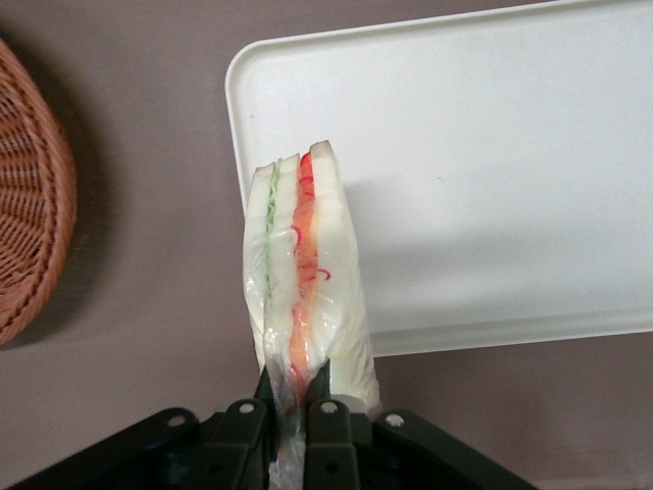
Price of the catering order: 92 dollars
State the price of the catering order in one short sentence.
The catering order costs 92 dollars.
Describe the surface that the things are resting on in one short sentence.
The things are on a plain, brownish-grey surface.
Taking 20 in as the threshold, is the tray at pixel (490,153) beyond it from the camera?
no
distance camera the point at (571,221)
12.9 in
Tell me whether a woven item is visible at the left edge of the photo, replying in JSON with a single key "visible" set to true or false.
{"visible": true}
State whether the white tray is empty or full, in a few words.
It looks empty.
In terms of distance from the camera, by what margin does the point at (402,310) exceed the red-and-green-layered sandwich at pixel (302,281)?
7.1 in
